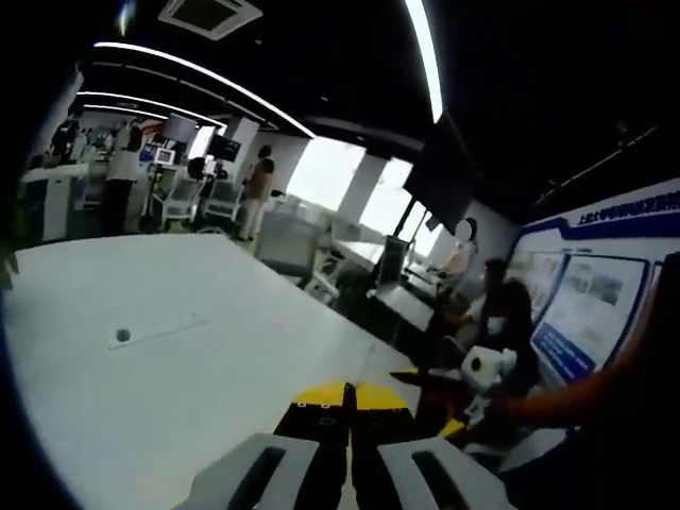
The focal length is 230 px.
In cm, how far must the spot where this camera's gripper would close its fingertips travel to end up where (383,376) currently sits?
53.3

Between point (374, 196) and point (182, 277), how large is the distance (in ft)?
14.304

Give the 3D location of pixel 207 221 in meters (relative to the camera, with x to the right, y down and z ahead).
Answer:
(-2.080, -0.802, 2.717)

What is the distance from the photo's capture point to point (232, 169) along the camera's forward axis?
500.8 cm

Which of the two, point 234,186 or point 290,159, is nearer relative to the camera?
point 234,186

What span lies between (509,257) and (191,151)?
811.9 centimetres

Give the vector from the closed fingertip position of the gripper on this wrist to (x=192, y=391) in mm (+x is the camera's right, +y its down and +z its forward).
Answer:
(-281, 154, 166)

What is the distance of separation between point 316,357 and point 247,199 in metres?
3.165

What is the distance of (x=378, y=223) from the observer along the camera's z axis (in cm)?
446.2

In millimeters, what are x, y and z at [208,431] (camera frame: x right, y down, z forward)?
(-228, 248, 242)

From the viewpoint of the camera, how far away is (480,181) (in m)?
3.349

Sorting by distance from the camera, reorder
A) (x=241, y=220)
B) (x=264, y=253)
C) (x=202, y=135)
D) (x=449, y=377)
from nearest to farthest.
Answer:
(x=449, y=377) < (x=264, y=253) < (x=241, y=220) < (x=202, y=135)

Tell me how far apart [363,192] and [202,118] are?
214.44 inches

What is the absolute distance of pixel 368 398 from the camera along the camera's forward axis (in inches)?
3.62

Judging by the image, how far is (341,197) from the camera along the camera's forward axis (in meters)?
4.684

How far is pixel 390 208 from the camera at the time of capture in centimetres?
436.4

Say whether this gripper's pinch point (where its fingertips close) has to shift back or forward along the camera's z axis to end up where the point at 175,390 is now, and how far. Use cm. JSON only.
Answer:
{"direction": "forward", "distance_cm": 14.4}

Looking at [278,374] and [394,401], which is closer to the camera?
[394,401]

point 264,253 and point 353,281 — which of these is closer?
point 264,253

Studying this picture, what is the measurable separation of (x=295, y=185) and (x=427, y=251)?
340.0 centimetres

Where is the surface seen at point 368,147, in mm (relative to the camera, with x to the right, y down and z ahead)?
(371, -2860, 4378)

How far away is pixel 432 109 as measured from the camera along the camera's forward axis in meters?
1.693

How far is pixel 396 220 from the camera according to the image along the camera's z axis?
433.3cm

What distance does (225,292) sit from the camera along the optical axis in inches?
24.39

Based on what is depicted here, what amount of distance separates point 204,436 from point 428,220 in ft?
5.714

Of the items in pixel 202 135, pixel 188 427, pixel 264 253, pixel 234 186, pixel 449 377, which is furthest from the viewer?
pixel 202 135

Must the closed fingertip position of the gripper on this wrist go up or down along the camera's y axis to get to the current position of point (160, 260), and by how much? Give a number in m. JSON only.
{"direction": "up", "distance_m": 0.105}
